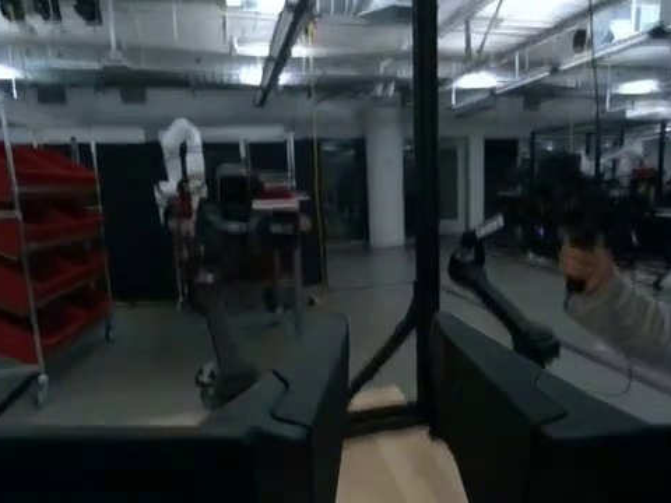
(1) please estimate depth for pixel (x=640, y=109)
Answer in m.
Solution: 5.1 m
(2) How far apart are pixel (x=153, y=152) and pixel (x=640, y=109) in real space, point to point? Answer in m.
Solution: 5.3 m
(3) I want the one farther from the camera, pixel (x=90, y=326) or pixel (x=327, y=63).
Solution: pixel (x=327, y=63)
(4) how far is pixel (x=174, y=384) from pixel (x=90, y=326) in real life
Answer in m.
Solution: 1.0 m
(5) i need the depth for pixel (x=23, y=323)
Answer in m.
Solution: 2.7 m
(6) Please determine whether pixel (x=16, y=228) is closer to the camera than pixel (x=153, y=152).
Solution: yes
(7) distance from camera to pixel (x=174, y=384)? Answer in m.
Solution: 2.7 m
